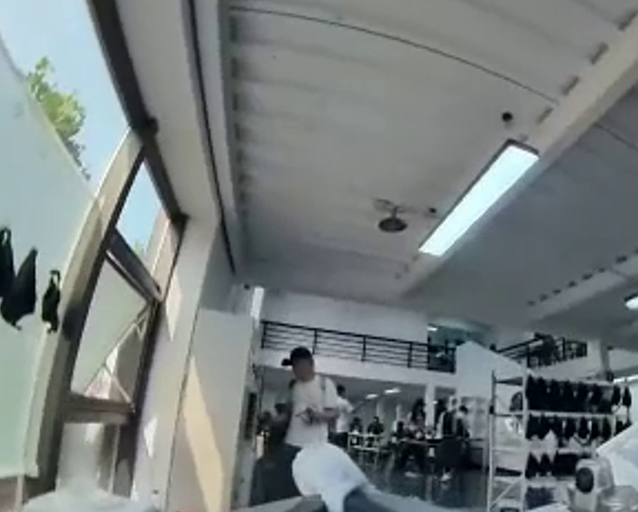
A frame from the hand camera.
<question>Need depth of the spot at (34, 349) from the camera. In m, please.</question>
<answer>1.04</answer>
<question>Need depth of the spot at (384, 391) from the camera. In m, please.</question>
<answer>4.56</answer>
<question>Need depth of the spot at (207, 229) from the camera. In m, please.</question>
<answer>2.58</answer>
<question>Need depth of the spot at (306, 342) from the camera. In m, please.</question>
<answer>4.81</answer>
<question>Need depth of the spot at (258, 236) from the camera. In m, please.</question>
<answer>3.41</answer>
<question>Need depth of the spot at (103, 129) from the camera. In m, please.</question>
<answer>1.45</answer>
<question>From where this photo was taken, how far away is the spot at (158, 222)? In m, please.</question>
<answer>2.38</answer>
